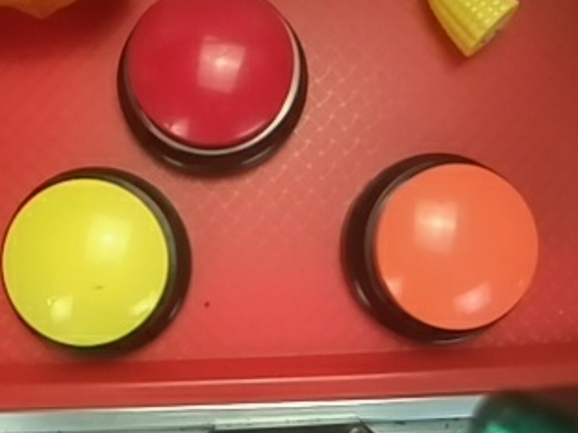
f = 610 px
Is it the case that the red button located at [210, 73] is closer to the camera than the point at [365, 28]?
yes
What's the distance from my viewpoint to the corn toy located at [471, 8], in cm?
28.0 centimeters
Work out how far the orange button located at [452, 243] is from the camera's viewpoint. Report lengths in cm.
25.7 centimeters
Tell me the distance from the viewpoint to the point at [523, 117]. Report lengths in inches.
12.0 inches
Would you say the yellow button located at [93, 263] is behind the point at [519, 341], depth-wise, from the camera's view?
no
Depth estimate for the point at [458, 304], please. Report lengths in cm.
25.4 centimeters
